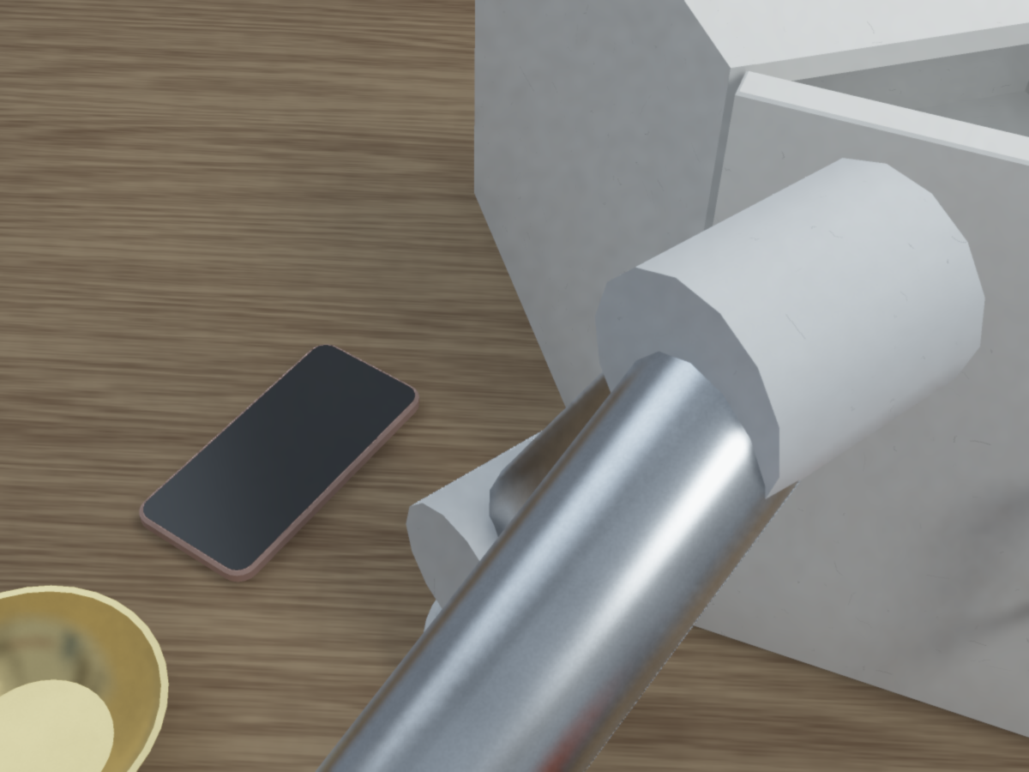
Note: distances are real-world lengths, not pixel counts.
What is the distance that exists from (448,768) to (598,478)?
75 mm

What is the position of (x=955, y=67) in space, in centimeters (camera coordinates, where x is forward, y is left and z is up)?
(90.2, -28.8, 20.8)

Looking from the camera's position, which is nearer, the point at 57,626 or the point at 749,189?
the point at 749,189

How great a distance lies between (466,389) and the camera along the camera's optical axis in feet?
2.45

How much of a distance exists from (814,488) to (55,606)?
334 mm

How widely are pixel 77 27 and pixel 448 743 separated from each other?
31.36 inches

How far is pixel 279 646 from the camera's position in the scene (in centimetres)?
63.6

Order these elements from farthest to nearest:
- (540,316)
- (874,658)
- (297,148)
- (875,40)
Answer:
1. (297,148)
2. (540,316)
3. (874,658)
4. (875,40)

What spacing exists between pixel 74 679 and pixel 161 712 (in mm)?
68

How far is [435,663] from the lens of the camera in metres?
0.32

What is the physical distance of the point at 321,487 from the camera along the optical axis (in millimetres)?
689

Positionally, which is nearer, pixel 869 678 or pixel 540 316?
pixel 869 678

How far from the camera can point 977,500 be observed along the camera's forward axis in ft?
1.71

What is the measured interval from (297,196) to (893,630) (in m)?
0.45

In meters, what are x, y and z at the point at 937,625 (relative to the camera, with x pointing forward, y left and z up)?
(0.581, -0.178, -0.101)

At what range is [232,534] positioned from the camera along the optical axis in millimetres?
668

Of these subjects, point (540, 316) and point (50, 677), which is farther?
point (540, 316)

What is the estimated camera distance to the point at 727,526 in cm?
32.8

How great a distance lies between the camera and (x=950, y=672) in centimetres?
60.0

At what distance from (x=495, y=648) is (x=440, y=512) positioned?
0.20 meters

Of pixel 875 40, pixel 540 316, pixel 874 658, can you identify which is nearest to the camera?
pixel 875 40

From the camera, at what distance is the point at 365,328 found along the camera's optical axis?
30.64 inches

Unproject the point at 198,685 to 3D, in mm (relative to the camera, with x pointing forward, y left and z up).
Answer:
(621, 142, -134)
